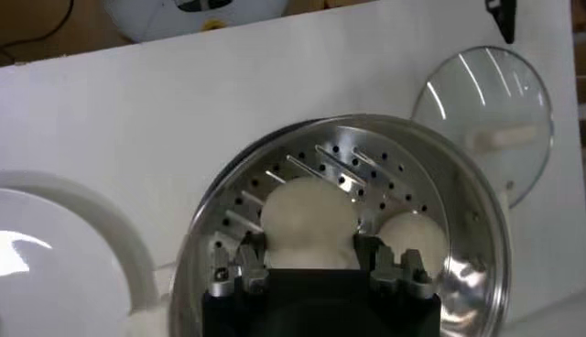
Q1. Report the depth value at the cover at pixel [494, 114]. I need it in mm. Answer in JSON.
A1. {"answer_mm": 505}

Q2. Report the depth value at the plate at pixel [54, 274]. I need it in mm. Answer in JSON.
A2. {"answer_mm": 379}

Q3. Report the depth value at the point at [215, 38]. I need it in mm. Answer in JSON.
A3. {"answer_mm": 404}

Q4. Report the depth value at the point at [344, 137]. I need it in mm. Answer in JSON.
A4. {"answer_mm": 298}

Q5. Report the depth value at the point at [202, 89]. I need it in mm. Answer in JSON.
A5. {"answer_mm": 406}

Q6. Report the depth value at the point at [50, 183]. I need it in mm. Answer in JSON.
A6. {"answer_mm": 375}

